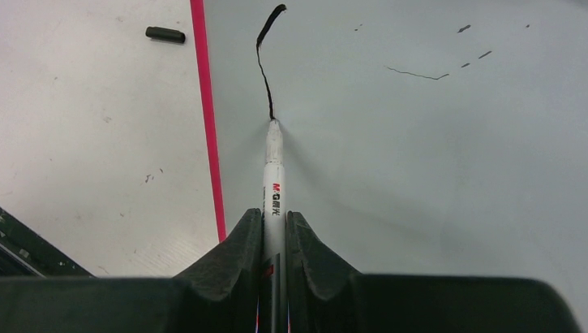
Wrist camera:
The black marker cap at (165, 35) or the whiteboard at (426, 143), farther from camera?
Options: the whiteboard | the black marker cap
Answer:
the black marker cap
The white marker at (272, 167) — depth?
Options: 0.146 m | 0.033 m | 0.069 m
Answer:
0.146 m
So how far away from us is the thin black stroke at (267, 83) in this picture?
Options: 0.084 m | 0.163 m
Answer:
0.163 m
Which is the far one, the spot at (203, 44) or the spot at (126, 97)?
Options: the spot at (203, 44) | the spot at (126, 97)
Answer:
the spot at (126, 97)
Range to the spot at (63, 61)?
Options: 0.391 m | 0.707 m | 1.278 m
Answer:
0.391 m
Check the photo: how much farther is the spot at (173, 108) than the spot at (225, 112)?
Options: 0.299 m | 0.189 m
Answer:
0.189 m
